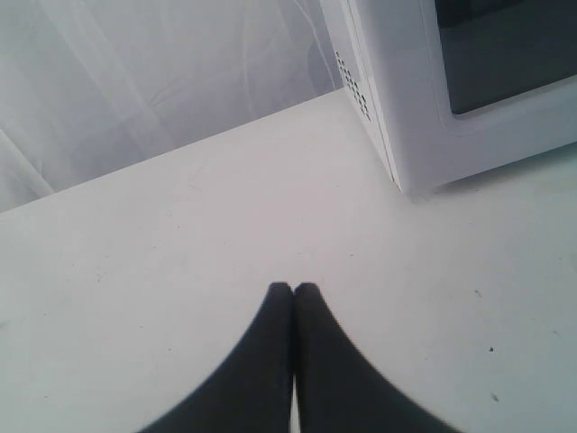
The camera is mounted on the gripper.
Q1. Quick check: how far is the surface at 146,192 from the surface at 179,82 in centimeters? Format: JSON
A1. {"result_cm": 18.0}

Q2. Estimate the distance between the camera and the surface at 566,262. Measure in centimeters. Format: JSON
A2. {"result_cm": 28.6}

Q3. How much extra depth does the surface at 179,82 have over the surface at 386,50 in centimeters? Format: JSON
A3. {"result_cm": 37.7}

Q4. Where along the depth axis is the surface at 146,192, counting from the camera in centimeters? Format: JSON
A4. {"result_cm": 59.9}

Q5. distance camera the surface at 525,216
Measure in centimeters. Format: JSON
A5. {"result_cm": 33.1}

Q6. For the surface at 145,253 and the surface at 25,33, which is farther from the camera? Format: JSON
A6. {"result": "surface at 25,33"}

